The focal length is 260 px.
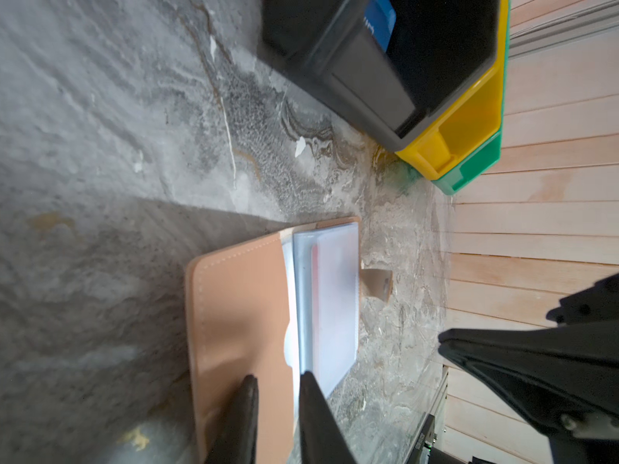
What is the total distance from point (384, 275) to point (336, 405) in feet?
0.329

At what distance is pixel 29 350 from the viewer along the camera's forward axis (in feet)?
0.186

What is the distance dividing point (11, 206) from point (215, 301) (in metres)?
0.056

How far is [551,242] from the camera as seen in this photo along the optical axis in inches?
25.24

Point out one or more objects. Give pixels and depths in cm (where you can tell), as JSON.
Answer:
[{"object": "tan cover", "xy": [240, 306], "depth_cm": 9.3}, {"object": "top clear sleeve", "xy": [336, 289]}]

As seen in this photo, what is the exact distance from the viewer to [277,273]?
0.393 ft

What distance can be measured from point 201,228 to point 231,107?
4.9 centimetres

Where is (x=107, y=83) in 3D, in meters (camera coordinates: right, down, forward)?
(-0.059, -0.040, 0.070)

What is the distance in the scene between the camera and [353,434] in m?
0.231

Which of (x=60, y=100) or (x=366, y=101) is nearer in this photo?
(x=60, y=100)

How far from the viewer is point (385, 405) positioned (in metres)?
0.299

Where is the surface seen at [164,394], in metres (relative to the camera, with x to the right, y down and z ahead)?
(-0.053, 0.055, 0.087)

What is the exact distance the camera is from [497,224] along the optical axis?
692 mm

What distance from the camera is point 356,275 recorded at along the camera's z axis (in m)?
0.191

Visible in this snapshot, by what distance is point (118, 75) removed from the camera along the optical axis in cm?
7.2

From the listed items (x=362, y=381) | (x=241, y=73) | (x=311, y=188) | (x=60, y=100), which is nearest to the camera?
(x=60, y=100)

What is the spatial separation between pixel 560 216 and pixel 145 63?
0.810 meters

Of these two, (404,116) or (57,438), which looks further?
(404,116)
